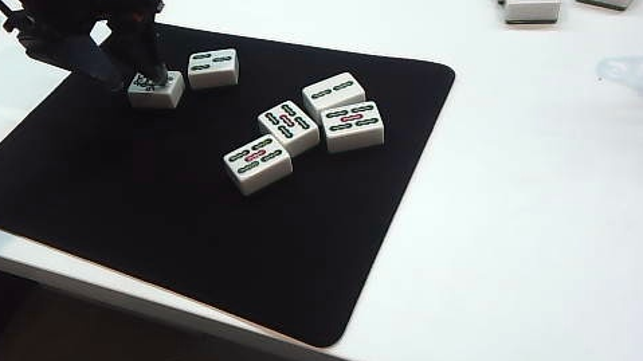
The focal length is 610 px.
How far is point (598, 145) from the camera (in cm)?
44.7
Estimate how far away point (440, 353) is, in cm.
36.0
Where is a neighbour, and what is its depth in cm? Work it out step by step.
Position in the image: (212, 66)
Endpoints: (187, 72), (238, 66)
Span in pixels = √((238 − 187)² + (72 − 66)²) = 51 px
Physical span ≈ 4.7 cm
Depth = focal length × physical span ÷ span in pixels = 610 × 4.7 ÷ 51 = 56.2 cm
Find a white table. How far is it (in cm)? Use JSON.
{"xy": [537, 252], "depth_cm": 39.4}
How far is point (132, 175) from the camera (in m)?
0.509
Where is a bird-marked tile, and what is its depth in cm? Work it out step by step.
Position in the image: (156, 87)
Endpoints: (128, 90), (183, 90)
Span in pixels = 183 − 128 = 55 px
Physical span ≈ 5.0 cm
Depth = focal length × physical span ÷ span in pixels = 610 × 5.0 ÷ 55 = 55.5 cm
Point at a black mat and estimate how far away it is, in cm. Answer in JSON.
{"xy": [212, 200], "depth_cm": 47.3}
